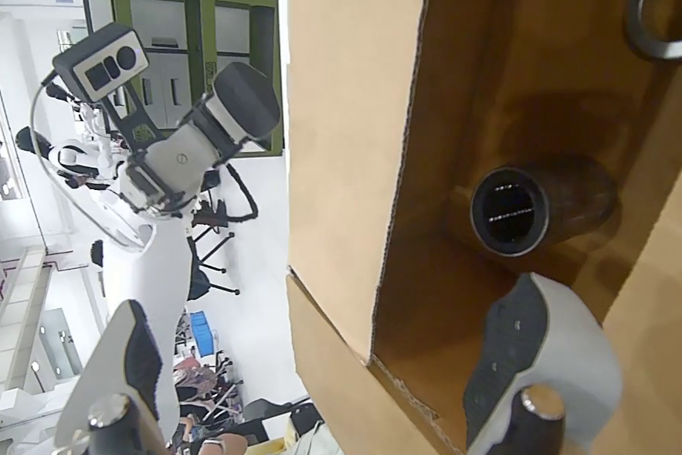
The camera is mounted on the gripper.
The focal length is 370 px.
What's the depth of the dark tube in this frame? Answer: 18.6 centimeters
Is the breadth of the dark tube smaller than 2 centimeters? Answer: no
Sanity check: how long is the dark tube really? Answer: 8.4 centimeters
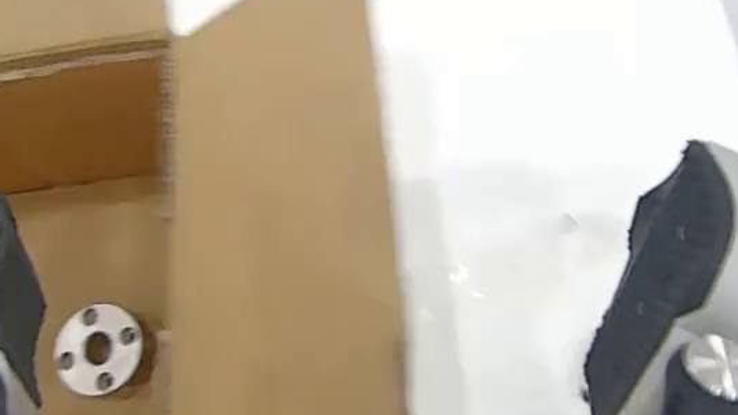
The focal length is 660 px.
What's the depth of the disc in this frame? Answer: 41.6 centimeters
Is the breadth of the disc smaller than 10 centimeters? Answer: yes
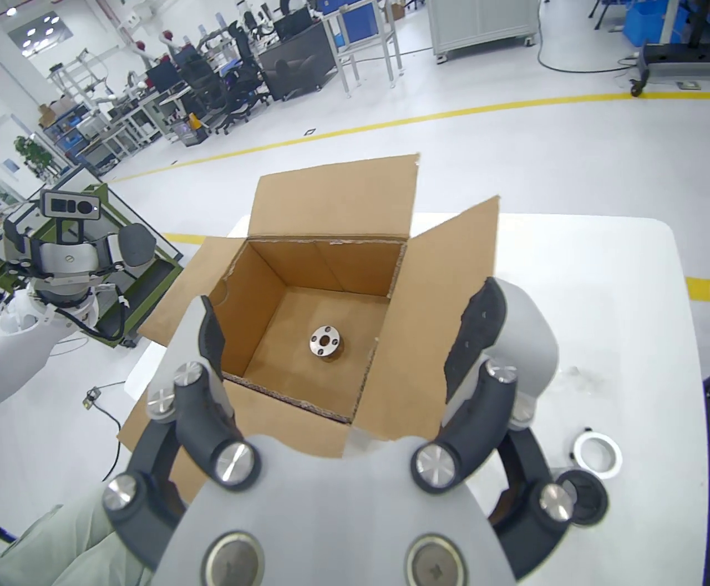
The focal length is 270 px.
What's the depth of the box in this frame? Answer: 50.2 centimeters
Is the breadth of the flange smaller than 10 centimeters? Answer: yes
